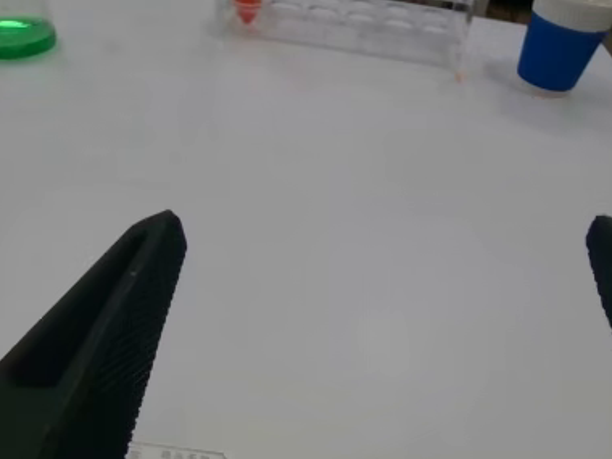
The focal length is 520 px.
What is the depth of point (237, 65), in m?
0.473
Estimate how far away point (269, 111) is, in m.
0.420
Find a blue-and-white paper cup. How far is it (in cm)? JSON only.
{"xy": [578, 7], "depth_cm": 44.3}
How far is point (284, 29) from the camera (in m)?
0.525
